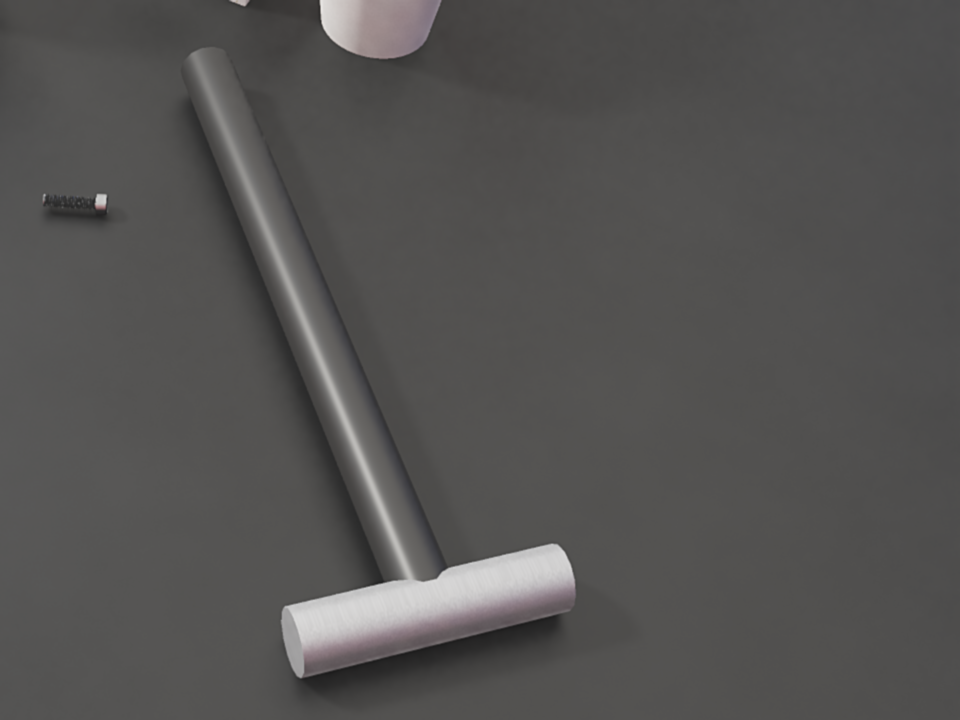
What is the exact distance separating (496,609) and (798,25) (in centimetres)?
43.5

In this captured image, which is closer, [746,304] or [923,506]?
[923,506]

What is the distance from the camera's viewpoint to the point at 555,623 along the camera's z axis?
0.729 metres

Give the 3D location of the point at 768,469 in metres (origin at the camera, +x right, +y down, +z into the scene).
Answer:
(0.124, 0.047, 0.797)

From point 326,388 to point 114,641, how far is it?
13.5cm

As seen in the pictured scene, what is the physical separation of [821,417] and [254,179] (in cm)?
27.2

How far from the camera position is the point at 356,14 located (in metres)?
0.902

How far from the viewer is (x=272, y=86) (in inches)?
35.43

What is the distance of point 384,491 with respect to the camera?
2.378 feet

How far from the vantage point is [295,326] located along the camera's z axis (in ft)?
2.552

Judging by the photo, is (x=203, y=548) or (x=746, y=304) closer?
(x=203, y=548)

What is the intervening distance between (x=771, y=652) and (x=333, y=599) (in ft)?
0.585

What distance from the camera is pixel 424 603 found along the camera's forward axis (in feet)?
2.277

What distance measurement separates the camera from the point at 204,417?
76.5 centimetres

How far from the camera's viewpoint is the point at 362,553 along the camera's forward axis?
0.735 metres

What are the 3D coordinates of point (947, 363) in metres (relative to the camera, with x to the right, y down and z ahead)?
(0.215, 0.002, 0.855)

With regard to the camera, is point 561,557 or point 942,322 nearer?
point 561,557
